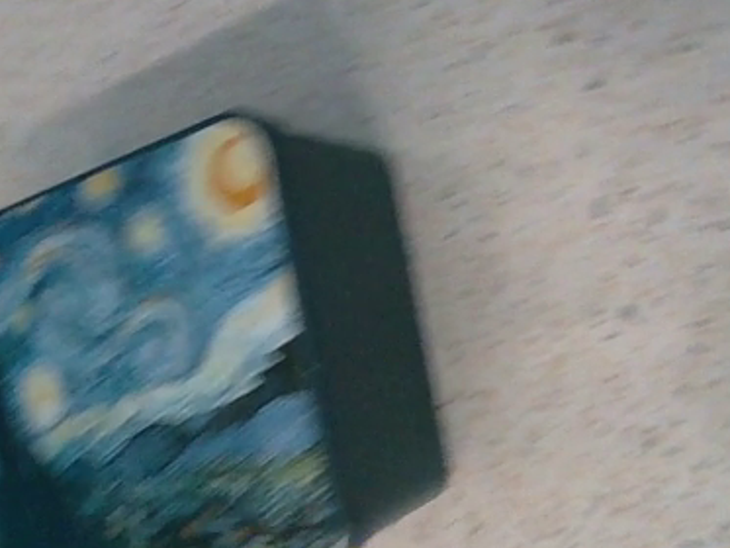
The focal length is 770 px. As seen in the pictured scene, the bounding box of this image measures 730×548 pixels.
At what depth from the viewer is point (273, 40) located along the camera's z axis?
0.293 m

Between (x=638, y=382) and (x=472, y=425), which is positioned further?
(x=472, y=425)

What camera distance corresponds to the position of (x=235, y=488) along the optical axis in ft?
0.692

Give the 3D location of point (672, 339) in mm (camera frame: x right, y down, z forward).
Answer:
(87, 19, 226)

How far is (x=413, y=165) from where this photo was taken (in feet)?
0.870

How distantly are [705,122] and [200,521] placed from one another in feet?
0.595

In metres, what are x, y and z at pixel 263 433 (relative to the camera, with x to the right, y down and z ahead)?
(-0.028, 0.043, 0.206)

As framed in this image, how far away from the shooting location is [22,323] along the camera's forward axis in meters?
0.257

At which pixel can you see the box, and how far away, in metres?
[171, 349], 0.222 metres

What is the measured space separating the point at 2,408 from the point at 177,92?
14.5 centimetres

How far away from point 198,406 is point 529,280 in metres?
0.109

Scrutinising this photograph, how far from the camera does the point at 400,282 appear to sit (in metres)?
0.256

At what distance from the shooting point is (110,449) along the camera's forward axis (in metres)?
0.236

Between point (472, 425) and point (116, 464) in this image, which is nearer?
point (116, 464)

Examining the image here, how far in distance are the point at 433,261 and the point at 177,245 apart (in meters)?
0.088

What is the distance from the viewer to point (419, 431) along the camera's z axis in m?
0.248

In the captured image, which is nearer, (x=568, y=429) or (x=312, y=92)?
(x=568, y=429)

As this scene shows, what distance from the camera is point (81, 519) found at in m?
0.245
